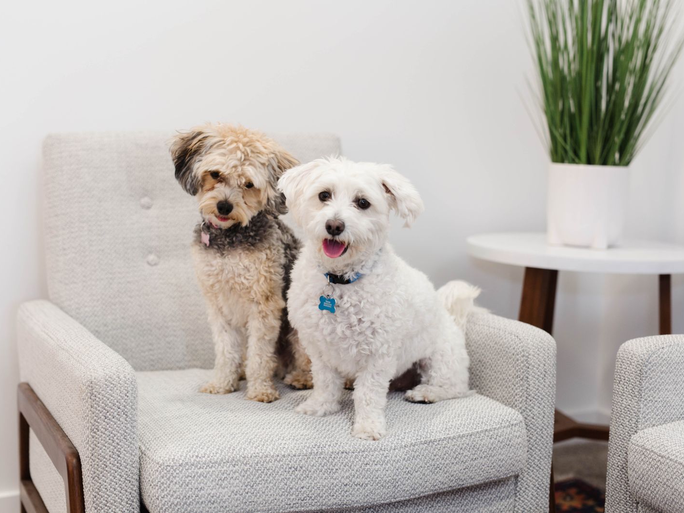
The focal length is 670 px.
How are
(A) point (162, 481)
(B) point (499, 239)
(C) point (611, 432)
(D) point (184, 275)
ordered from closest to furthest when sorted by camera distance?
(A) point (162, 481), (C) point (611, 432), (D) point (184, 275), (B) point (499, 239)

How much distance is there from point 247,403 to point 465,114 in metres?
1.36

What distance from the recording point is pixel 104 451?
4.01 feet

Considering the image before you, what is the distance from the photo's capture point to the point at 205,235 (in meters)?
1.54

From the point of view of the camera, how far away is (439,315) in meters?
1.61

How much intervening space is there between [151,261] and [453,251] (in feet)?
3.60

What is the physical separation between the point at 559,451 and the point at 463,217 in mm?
1004

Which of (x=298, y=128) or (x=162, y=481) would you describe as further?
(x=298, y=128)

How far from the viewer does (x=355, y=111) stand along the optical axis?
86.9 inches

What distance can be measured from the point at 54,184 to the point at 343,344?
36.0 inches

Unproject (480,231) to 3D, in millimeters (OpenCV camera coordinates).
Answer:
(507, -91, 2464)

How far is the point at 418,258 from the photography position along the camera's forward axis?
2.38m

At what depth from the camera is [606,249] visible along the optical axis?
205 cm

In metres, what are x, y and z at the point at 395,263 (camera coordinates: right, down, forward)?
(0.12, 0.02, 1.47)

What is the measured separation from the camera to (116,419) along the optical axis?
122 cm

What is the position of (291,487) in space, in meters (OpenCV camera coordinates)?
(-0.09, 0.43, 1.26)

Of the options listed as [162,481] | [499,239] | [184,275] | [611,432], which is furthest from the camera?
[499,239]

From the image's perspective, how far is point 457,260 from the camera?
244 cm

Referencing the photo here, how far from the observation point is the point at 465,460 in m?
1.39

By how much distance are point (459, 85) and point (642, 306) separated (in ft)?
3.60

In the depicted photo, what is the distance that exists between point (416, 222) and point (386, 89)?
1.54 ft

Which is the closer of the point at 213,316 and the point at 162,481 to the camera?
the point at 162,481

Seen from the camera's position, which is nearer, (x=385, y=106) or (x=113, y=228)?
(x=113, y=228)
